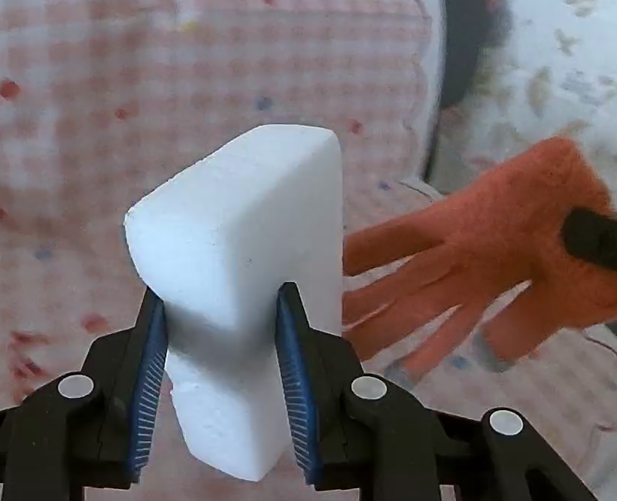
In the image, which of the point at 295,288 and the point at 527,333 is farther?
the point at 527,333

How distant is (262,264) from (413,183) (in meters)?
0.460

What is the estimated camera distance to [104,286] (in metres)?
0.288

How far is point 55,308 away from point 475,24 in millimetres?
519

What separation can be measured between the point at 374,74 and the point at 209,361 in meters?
0.399

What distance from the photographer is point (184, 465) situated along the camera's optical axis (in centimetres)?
19.8

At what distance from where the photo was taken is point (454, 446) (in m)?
0.075

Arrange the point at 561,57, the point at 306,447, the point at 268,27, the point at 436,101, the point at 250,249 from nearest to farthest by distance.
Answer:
the point at 306,447
the point at 250,249
the point at 268,27
the point at 436,101
the point at 561,57

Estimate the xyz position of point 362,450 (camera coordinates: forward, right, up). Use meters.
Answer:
(0.072, 0.010, -0.033)

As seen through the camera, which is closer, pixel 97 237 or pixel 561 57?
pixel 97 237

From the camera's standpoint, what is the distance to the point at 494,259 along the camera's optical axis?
0.613 ft

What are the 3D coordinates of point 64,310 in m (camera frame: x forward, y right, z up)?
(0.260, -0.150, -0.042)

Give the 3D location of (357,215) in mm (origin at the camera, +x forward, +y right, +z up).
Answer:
(461, 49, 34)

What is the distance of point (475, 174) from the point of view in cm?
76.8

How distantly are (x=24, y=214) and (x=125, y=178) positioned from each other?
93 mm

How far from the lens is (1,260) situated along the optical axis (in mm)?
286

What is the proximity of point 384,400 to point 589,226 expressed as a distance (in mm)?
131

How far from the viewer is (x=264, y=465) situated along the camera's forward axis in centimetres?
14.4

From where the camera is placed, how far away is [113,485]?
0.065m

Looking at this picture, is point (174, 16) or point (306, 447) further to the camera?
point (174, 16)

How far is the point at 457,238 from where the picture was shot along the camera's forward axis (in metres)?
0.193

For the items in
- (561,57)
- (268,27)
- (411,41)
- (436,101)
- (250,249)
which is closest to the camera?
(250,249)

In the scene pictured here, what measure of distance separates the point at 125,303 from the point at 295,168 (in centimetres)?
20.6
